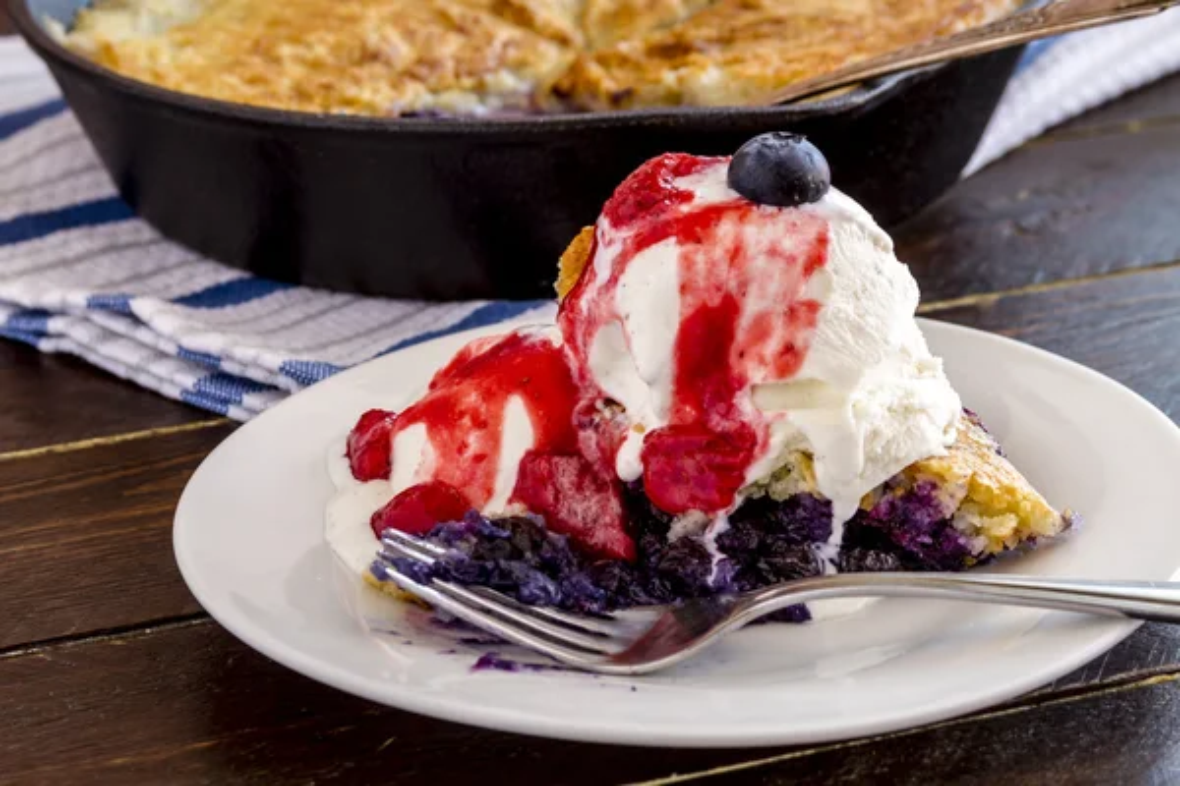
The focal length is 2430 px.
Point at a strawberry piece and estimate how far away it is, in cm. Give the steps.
Location: (575, 504)
Edges: (524, 458), (634, 555)
Span in pixels = √((634 − 524)² + (555 − 458)²) = 147 px
True span ≈ 2.6 cm
Distance from the camera = focal length × true span / span in pixels = 2430 × 2.6 / 147 = 43.0 cm
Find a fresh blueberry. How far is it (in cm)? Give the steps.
Location: (779, 169)
Edges: (730, 166), (830, 175)
Span in pixels = √((830 − 730)² + (175 − 166)²) = 100 px
True span ≈ 1.8 cm
Distance from the camera = focal length × true span / span in pixels = 2430 × 1.8 / 100 = 43.7 cm
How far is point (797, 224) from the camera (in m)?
0.434
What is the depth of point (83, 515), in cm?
49.8
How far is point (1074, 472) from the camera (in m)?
0.450
